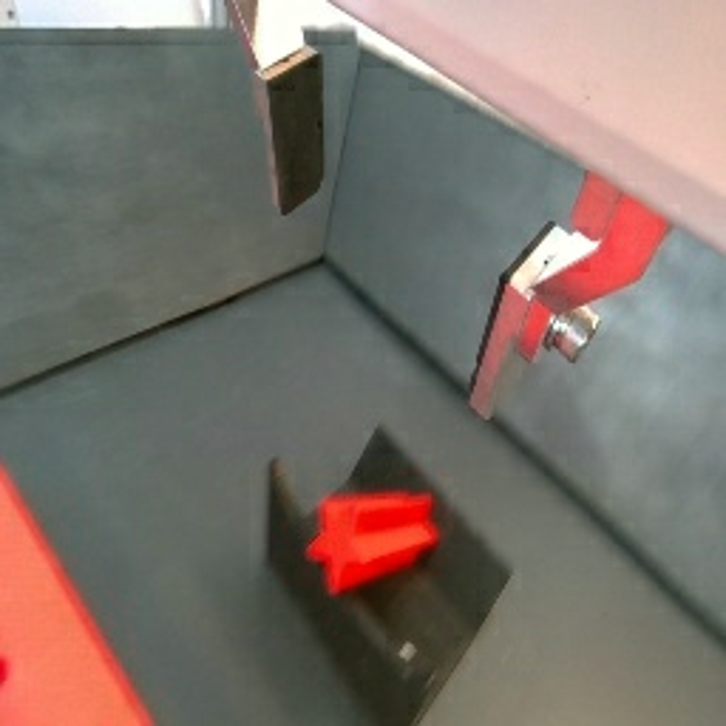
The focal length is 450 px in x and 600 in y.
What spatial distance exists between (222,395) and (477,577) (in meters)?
0.231

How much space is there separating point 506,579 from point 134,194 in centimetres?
39.0

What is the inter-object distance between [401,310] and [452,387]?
3.22 inches

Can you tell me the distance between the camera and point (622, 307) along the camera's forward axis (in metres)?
0.386

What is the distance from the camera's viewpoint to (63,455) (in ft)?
1.055

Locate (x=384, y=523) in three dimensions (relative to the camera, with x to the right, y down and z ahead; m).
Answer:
(0.017, 0.068, 0.255)

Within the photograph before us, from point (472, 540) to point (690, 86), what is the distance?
0.865ft

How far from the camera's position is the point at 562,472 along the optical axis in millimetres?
376

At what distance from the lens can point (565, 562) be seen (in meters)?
0.336

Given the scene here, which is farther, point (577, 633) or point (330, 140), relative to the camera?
point (330, 140)

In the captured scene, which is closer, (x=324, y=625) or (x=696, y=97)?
(x=696, y=97)

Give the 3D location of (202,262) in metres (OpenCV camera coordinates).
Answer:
(-0.150, -0.077, 0.439)

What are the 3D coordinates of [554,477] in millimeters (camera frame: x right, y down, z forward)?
(174, 73, 384)

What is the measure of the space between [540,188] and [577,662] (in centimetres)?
31.9

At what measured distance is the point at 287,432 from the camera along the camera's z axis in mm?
369

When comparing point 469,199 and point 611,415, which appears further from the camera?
point 469,199

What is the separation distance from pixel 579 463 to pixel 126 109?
1.531ft

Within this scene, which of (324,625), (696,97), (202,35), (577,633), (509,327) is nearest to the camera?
(696,97)

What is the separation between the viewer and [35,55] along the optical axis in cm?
36.7

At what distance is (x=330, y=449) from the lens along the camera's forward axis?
36.6cm

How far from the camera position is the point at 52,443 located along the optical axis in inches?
12.81

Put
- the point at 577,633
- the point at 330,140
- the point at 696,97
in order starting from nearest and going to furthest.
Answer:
the point at 696,97 < the point at 577,633 < the point at 330,140

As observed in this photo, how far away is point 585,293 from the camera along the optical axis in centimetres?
9.3
